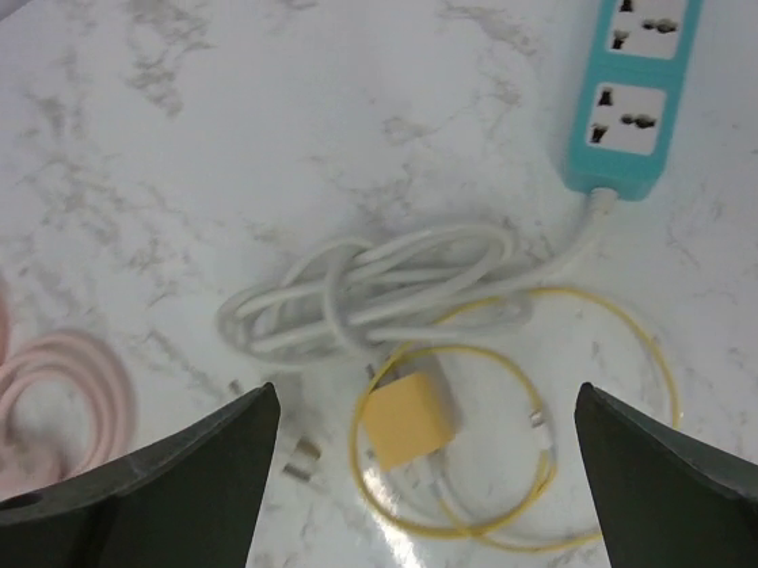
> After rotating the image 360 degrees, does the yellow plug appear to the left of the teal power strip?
yes
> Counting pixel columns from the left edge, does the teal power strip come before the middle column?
no
